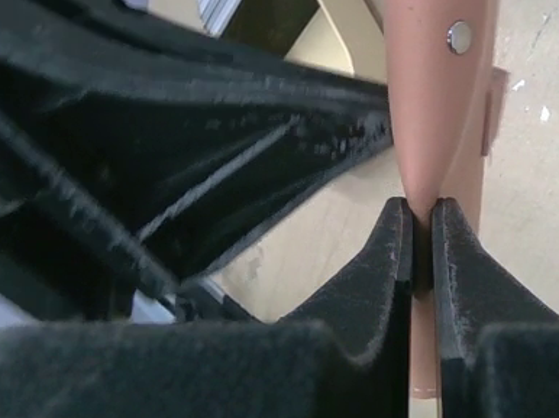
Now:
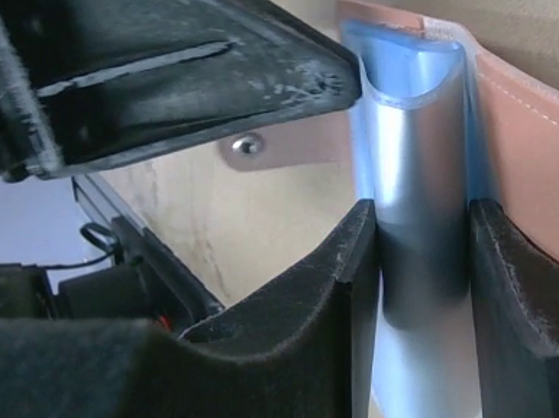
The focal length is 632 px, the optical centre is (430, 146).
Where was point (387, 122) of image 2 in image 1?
moved
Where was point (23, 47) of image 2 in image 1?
moved
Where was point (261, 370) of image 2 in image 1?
on the gripper
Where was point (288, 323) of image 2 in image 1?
on the gripper
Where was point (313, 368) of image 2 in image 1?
on the gripper
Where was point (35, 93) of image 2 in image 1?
moved
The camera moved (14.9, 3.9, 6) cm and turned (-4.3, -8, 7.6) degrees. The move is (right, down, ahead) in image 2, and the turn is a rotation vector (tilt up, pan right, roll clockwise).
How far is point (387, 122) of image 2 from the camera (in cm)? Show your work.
Same point in image 1: it moved, so can't triangulate
Estimated depth ≈ 12.4 cm
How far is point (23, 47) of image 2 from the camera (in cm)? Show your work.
Same point in image 1: it moved, so can't triangulate
Estimated depth ≈ 15.3 cm
